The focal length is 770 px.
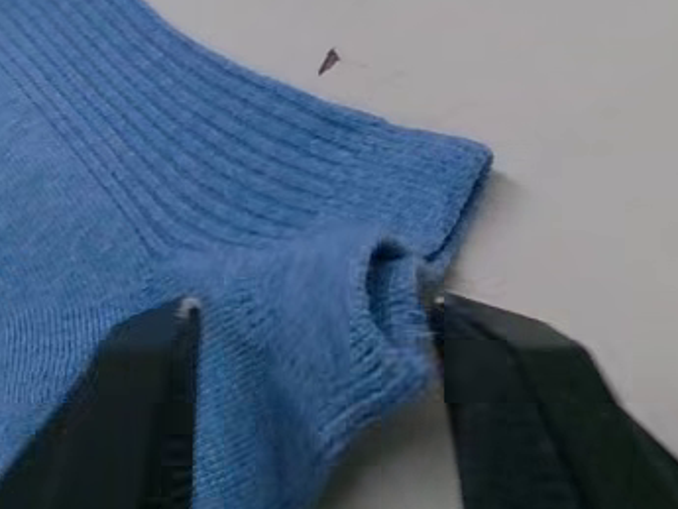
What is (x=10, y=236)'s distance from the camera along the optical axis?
0.141m

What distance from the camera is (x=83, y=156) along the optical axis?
0.487 feet

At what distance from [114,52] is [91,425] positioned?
4.53 inches

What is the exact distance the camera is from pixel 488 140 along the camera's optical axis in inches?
5.24

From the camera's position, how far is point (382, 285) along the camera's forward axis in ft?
0.353

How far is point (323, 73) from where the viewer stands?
0.492 feet

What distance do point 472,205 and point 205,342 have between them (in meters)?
0.047

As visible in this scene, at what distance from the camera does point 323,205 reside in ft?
0.421

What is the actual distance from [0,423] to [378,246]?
0.224 ft

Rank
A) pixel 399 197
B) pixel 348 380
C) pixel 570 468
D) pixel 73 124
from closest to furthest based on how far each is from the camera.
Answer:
pixel 570 468
pixel 348 380
pixel 399 197
pixel 73 124

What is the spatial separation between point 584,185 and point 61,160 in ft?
0.321

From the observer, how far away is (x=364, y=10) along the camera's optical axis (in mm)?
157

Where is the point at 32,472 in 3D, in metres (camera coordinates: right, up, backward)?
(-0.026, -0.019, -0.063)

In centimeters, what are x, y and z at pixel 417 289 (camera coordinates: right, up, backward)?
(1.1, -0.5, -10.8)

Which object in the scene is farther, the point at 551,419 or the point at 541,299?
the point at 541,299

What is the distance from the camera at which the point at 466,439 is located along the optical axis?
3.48 inches

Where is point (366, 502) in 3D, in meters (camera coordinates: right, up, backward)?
(0.003, -0.033, -0.105)

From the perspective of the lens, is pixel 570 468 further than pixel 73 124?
No

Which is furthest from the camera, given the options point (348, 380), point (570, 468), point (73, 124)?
point (73, 124)

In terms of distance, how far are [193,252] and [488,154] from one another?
0.051 m

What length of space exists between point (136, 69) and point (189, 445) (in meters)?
0.100

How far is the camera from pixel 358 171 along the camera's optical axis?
12.9 centimetres
